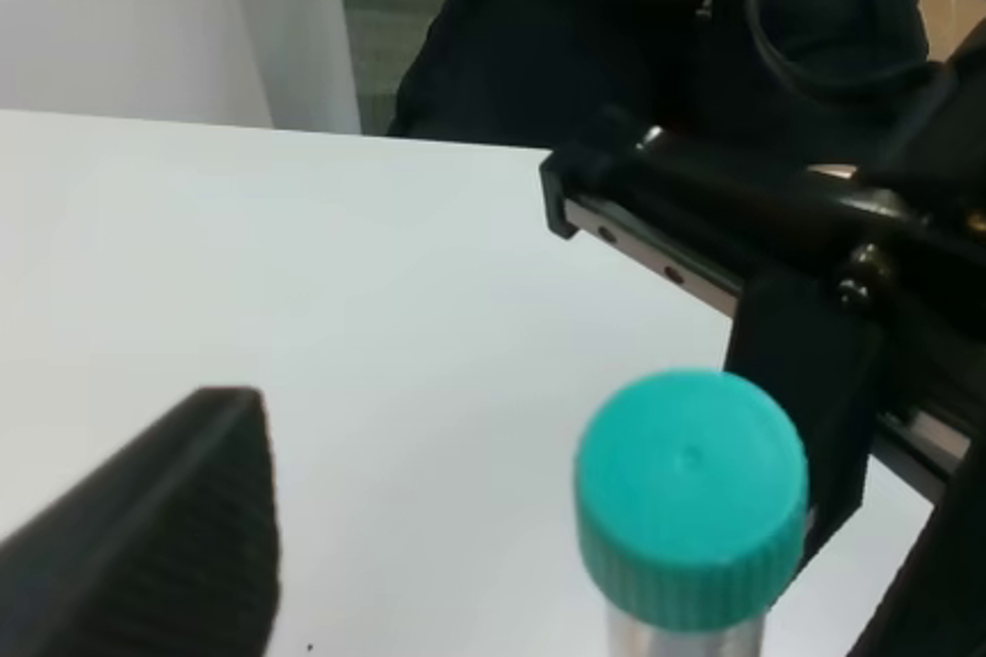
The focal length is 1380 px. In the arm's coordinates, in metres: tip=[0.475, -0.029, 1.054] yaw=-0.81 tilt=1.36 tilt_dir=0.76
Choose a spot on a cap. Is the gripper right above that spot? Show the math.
Cap: pixel (690, 493)
Going straight down, the gripper lands at: (688, 488)
Offset right in the picture: about 0.001 m
Offset up in the picture: about -0.001 m
Picture right, in the arm's axes = (cos(yaw), sin(yaw)) = (cos(-0.81), sin(-0.81)) = (0.689, -0.724)
Picture up, in the arm's axes = (-sin(yaw), cos(yaw)) = (0.724, 0.689)
Move = offset right * picture right + offset up * picture up = 0.001 * (0.689, -0.724) + (-0.001) * (0.724, 0.689) = (0.000, -0.001) m
Target = tip + move = (0.475, -0.029) + (0.000, -0.001) = (0.475, -0.030) m
Distance to move = sqrt(0.000^2 + (-0.001)^2) = 0.001 m
Lined up (within 0.02 m)? 0.001 < 0.02, so yes
